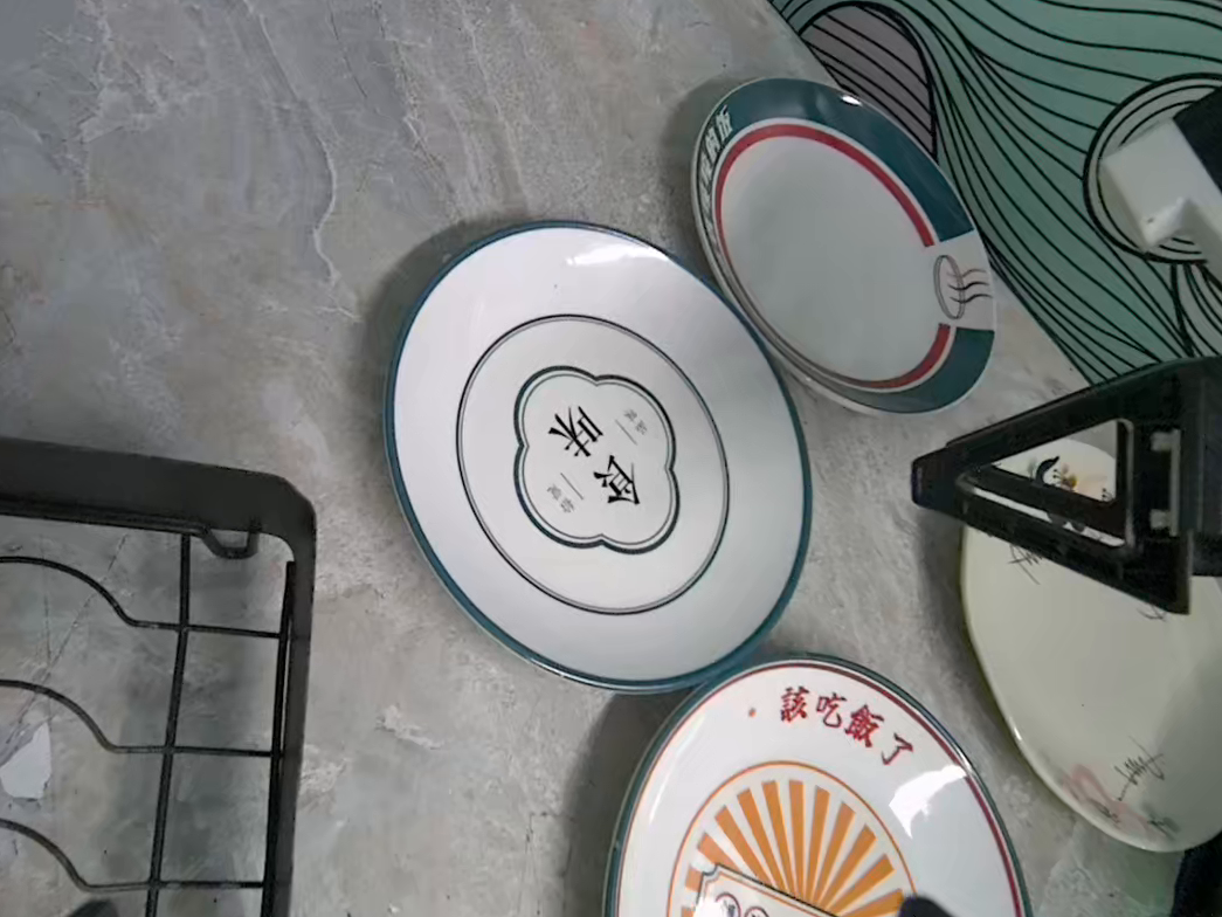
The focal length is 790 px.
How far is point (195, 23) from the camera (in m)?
0.352
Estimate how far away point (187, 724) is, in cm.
26.0
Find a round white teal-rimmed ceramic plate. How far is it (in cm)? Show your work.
Position in the image: (846, 249)
Opposite edges: (722, 98), (965, 391)
Size in the image = sqrt((965 - 722)^2 + (391 - 98)^2) = 381 px
Physical size: about 20.0 cm
Distance from the camera = focal length * physical size / size in the image = 790 * 20.0 / 381 = 41.5 cm
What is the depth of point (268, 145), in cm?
34.6
